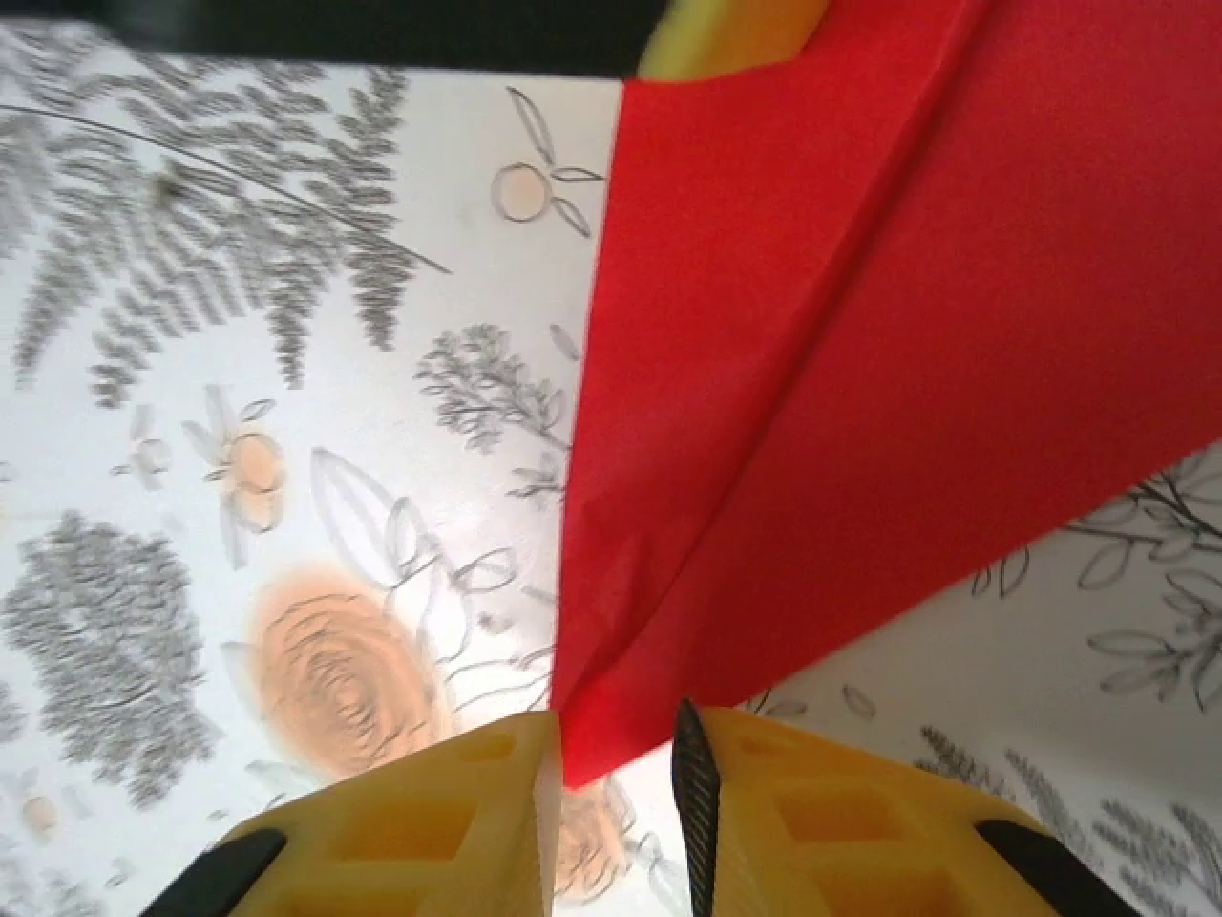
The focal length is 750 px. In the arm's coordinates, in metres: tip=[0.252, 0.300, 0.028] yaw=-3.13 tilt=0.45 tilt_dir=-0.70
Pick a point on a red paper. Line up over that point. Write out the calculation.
Red paper: at (905, 323)
Where the gripper would land: (662, 687)
Gap right in the picture ≈ 0.032 m
Gap up in the picture ≈ 0.052 m
Picture right, in the arm's axes = (cos(yaw), sin(yaw)) = (cos(-3.13), sin(-3.13)) = (-1.000, -0.012)
Picture up, in the arm's axes = (-sin(yaw), cos(yaw)) = (0.012, -1.000)
Move = gap right × picture right + gap up × picture up = 0.032 × (-1.000, -0.012) + 0.052 × (0.012, -1.000) = (-0.031, -0.052) m
New position = tip + move = (0.252, 0.300) + (-0.031, -0.052) = (0.221, 0.248) m
Length of the move = √((-0.031)² + (-0.052)²) = 0.061 m
Lined up to begin with (within 0.02 m)? 0.061 ≥ 0.02, so no
